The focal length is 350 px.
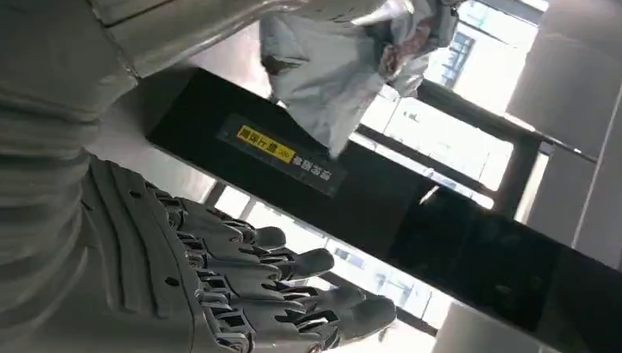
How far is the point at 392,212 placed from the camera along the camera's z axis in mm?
503

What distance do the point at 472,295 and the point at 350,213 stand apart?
0.21 m

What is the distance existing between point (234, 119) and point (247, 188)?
0.374 feet

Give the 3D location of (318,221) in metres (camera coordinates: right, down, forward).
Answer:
(0.011, 0.065, 0.501)

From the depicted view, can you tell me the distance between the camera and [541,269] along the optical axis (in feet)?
1.59

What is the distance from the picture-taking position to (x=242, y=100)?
55.4 centimetres

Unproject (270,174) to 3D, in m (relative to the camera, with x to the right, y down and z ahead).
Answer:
(-0.060, -0.003, 0.522)

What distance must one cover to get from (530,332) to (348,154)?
35.7 cm

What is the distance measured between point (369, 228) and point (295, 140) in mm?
174

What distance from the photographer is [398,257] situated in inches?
19.06

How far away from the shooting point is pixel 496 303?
469 mm

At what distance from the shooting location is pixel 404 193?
511 millimetres

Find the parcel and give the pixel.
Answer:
[325, 61]

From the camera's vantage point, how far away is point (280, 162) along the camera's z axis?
20.71 inches

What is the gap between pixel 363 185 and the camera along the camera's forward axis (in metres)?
0.51
